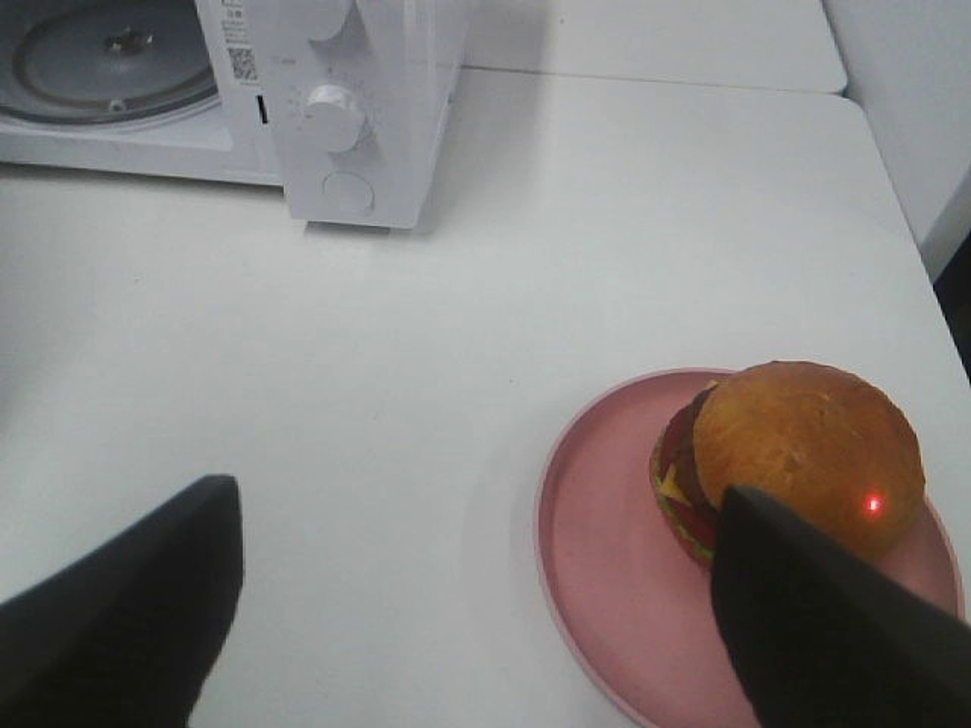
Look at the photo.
I'm aiming for the pink plate located at (607, 563): left or right from here? Answer: right
What is the lateral distance, with direction, from the gripper tips to the burger located at (797, 457), in millimetres? Number only. Positive means right. Answer: 134
lateral delta fingertips to the microwave located at (366, 106)
Use millimetres. Number only. Use signs: + is right. Answer: -66
How far from the camera would you say the pink plate located at (607, 563) is, in millimetres? Number only. Answer: 380
For the tool to point directly at the pink plate located at (607, 563), does it move up or down in the camera picture? Answer: down
